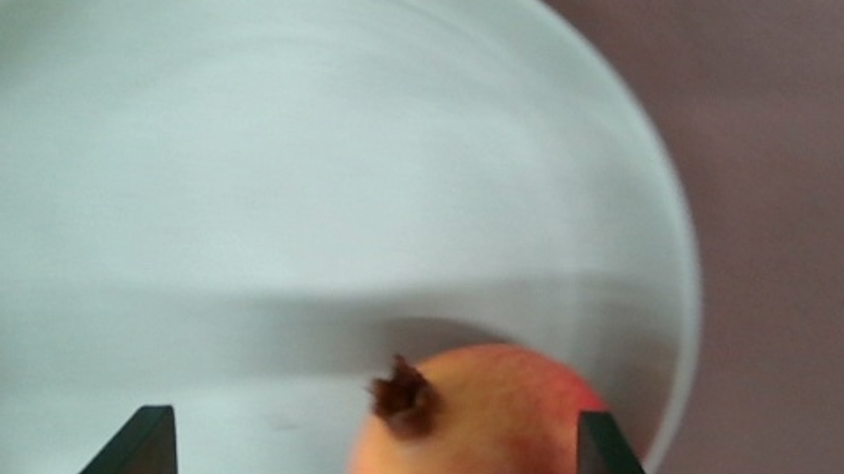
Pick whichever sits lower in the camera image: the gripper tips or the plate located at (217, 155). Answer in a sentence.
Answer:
In the camera image, the gripper tips appear lower than the plate located at (217, 155).
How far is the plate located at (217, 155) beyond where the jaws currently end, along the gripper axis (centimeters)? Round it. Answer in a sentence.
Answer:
The plate located at (217, 155) lies ahead of the gripper tips, along the gripper axis, by 4 cm.
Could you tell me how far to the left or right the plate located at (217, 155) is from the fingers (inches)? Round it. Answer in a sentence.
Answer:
The sideways correction needed to align the end effector with the plate located at (217, 155) is 2 in left.
